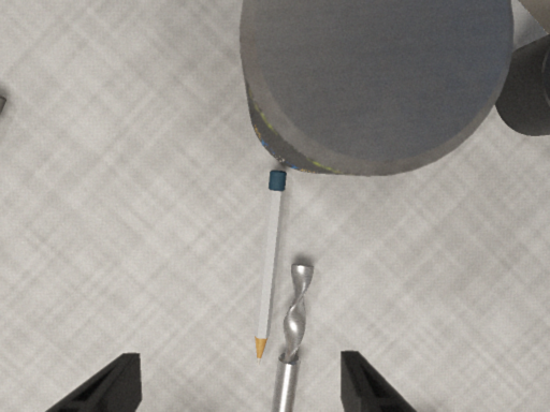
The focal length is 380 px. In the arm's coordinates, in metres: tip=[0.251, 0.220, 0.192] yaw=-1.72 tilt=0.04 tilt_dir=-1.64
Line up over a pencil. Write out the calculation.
Pencil: at (269, 260)
Spot straight below the gripper: (249, 273)
Error right in the image ≈ 0.011 m
Error up in the image ≈ 0.009 m
Image right, in the arm's axes = (cos(yaw), sin(yaw)) = (cos(-1.72), sin(-1.72)) = (-0.149, -0.989)
Image up, in the arm's axes = (-sin(yaw), cos(yaw)) = (0.989, -0.149)
Move = error right × image right + error up × image up = 0.011 × (-0.149, -0.989) + 0.009 × (0.989, -0.149) = (0.007, -0.012) m
Goal = tip + move = (0.251, 0.220) + (0.007, -0.012) = (0.258, 0.208) m
Distance to move = √(0.007² + (-0.012)²) = 0.014 m
Lined up to begin with (within 0.02 m)? 0.014 < 0.02, so yes
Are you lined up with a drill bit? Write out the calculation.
Drill bit: at (292, 341)
Spot straight below the gripper: (249, 273)
Error right in the image ≈ 0.024 m
Error up in the image ≈ -0.036 m
Image right, in the arm's axes = (cos(yaw), sin(yaw)) = (cos(-1.72), sin(-1.72)) = (-0.149, -0.989)
Image up, in the arm's axes = (-sin(yaw), cos(yaw)) = (0.989, -0.149)
Move = error right × image right + error up × image up = 0.024 × (-0.149, -0.989) + (-0.036) × (0.989, -0.149) = (-0.039, -0.018) m
Goal = tip + move = (0.251, 0.220) + (-0.039, -0.018) = (0.212, 0.202) m
Distance to move = √((-0.039)² + (-0.018)²) = 0.043 m
Lined up (within 0.02 m)? 0.043 ≥ 0.02, so no
